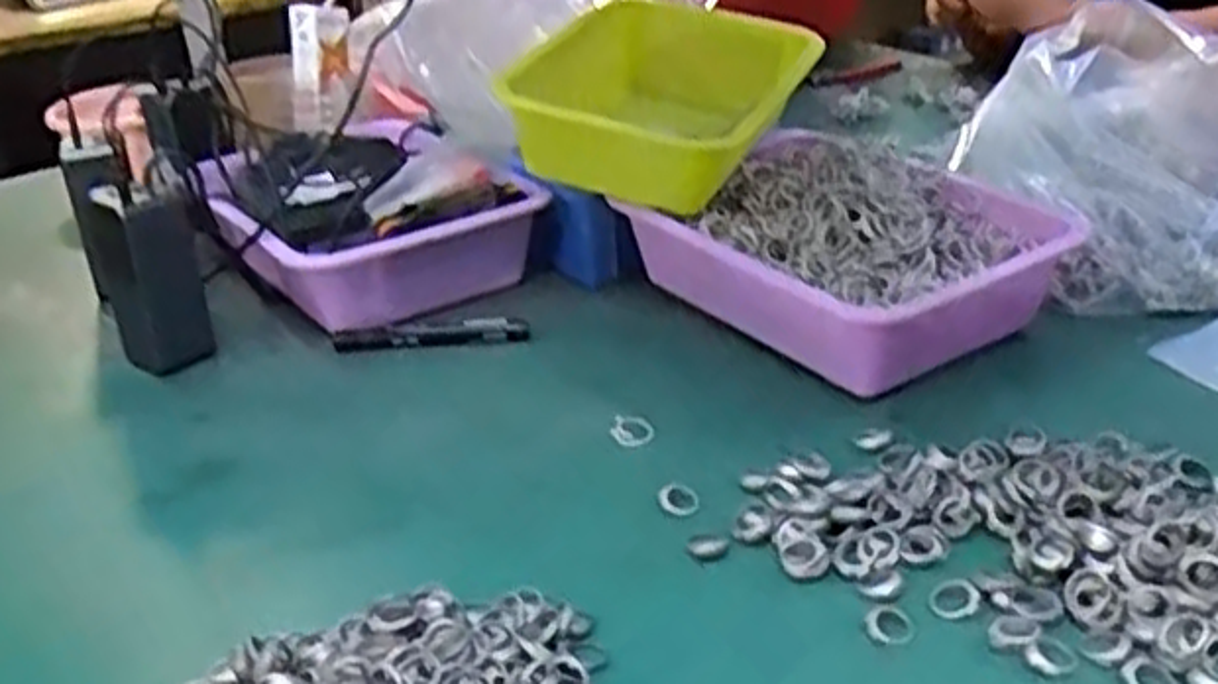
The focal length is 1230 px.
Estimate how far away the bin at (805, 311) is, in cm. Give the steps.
Opposite edges: (642, 261), (1088, 229)
Actual size: about 32.1 cm
Apparent size = sqrt((1088 - 642)^2 + (261 - 229)^2) = 447 px
Depth = focal length * actual size / apparent size = 1230 * 32.1 / 447 = 88.3 cm
